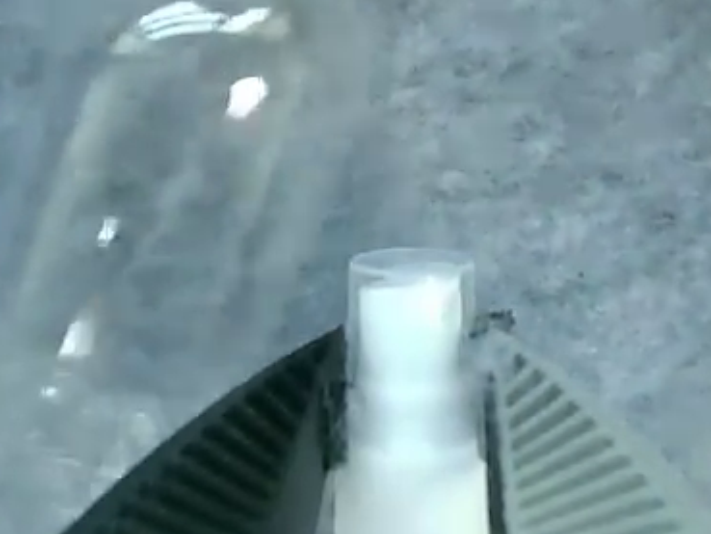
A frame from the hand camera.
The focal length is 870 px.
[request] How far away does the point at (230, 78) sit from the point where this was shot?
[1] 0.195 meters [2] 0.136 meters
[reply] 2
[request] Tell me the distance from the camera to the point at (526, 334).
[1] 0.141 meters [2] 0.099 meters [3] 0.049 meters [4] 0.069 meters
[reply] 1
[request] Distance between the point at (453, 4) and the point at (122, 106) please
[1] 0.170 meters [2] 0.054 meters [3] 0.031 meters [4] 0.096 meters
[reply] 2
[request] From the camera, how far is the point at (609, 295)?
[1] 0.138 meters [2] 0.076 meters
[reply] 1
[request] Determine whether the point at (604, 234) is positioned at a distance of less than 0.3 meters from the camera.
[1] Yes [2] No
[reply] 1
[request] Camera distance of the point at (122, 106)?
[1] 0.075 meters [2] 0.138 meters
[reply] 2
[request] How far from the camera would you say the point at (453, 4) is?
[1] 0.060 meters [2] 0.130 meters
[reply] 2
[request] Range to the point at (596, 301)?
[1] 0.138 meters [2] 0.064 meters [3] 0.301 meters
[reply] 1
